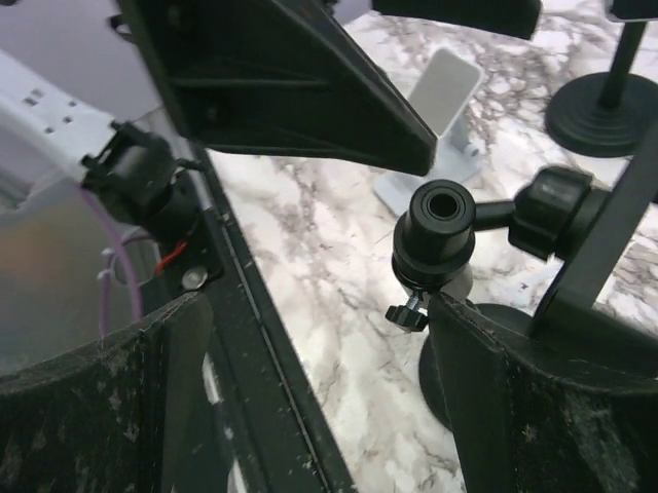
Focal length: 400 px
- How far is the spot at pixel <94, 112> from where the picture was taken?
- Roughly 38.6 centimeters
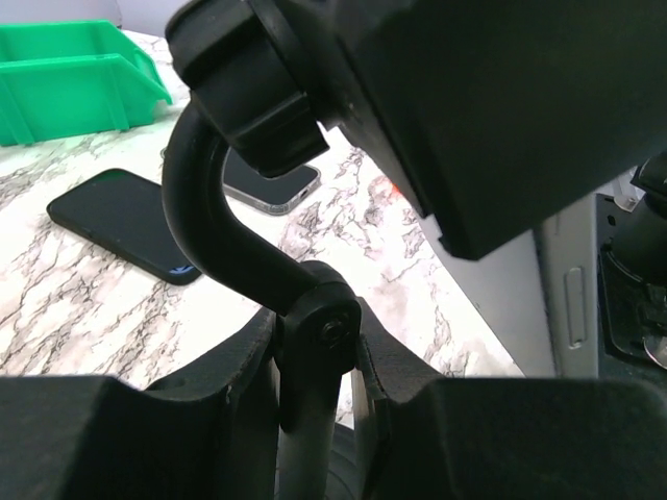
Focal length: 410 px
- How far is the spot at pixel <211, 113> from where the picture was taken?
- Roughly 6.8 centimeters
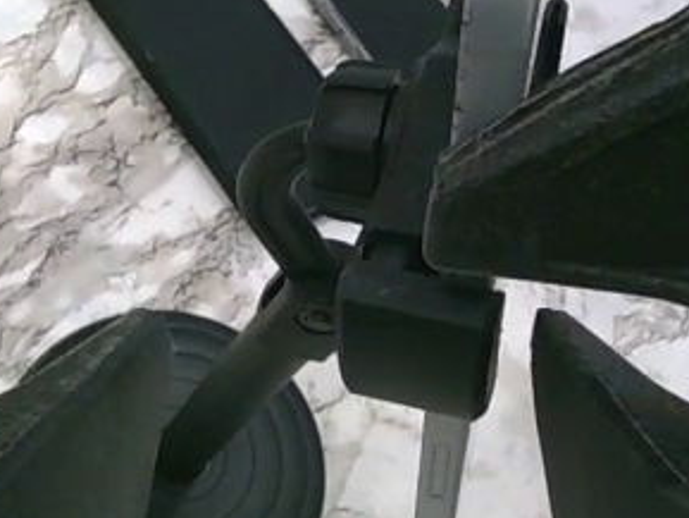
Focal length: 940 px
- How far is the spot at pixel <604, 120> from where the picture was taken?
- Roughly 9.4 centimeters
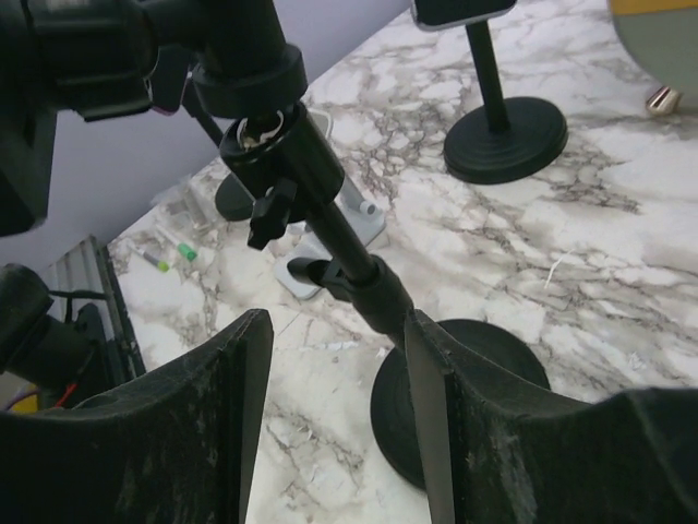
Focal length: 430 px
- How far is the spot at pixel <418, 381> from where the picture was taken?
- Roughly 11.8 centimeters
